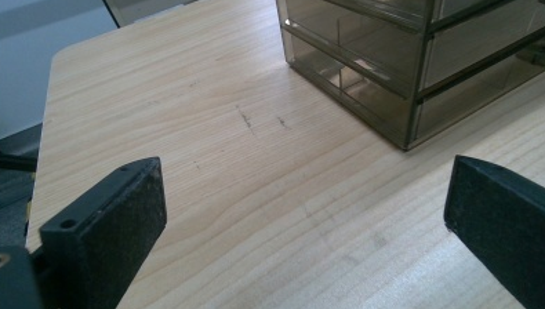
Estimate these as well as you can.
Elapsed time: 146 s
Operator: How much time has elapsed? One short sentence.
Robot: The elapsed time is 146 seconds.
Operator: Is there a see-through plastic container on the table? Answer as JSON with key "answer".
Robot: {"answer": "yes"}
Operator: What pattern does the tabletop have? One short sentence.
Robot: The tabletop has a light wood grain pattern.
Operator: Pick the nearer of the spot at 207,232 and the spot at 421,47.
Robot: the spot at 421,47
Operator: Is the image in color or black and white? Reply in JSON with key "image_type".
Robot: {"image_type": "color"}
